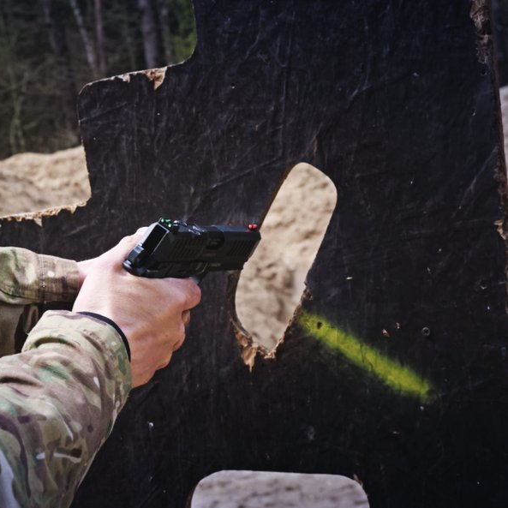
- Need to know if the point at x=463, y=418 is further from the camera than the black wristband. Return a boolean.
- true
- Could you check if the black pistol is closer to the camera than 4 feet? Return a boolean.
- false
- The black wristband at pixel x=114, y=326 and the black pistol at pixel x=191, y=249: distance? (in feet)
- around 0.5 feet
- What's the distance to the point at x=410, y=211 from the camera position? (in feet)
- around 5.6 feet
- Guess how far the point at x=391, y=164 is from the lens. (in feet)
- around 5.6 feet
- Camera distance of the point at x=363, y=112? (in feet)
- around 5.7 feet
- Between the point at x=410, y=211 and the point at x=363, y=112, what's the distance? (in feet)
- around 0.4 feet
